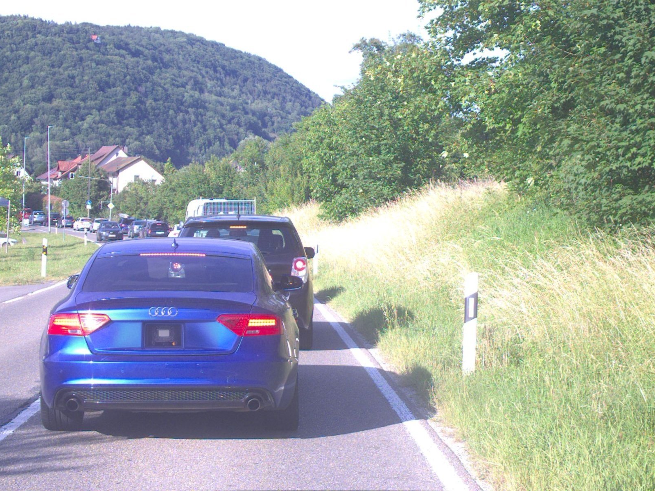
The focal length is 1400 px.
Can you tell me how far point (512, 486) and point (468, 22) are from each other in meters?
22.8

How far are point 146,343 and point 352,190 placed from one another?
6144 cm

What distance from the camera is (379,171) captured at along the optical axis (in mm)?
61277

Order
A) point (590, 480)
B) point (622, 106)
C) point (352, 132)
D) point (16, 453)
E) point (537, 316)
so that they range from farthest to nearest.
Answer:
point (352, 132) > point (622, 106) > point (537, 316) > point (16, 453) > point (590, 480)

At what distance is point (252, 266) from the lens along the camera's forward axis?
30.6ft

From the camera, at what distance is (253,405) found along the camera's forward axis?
30.3 feet

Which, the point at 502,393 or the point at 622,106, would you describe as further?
the point at 622,106

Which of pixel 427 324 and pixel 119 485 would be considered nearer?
pixel 119 485

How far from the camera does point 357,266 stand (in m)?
36.3

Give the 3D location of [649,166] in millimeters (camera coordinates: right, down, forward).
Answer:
(5054, -1227, 22062)

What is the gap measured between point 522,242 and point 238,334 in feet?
64.5

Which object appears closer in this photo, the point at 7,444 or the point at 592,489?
the point at 592,489

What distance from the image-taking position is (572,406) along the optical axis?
9328 millimetres

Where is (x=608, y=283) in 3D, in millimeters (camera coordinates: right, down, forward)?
(2917, 390, 14580)

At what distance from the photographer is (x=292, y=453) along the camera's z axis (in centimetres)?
920

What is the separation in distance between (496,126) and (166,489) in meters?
24.9

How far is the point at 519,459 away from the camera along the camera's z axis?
8.36 meters

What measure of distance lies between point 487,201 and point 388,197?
14720 mm

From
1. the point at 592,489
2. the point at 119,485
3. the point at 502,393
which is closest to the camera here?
the point at 592,489

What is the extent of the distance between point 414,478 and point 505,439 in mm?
939

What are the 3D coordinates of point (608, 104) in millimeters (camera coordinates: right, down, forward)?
(4820, -2406, 24068)

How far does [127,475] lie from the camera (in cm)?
839

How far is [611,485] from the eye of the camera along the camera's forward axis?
23.3 feet
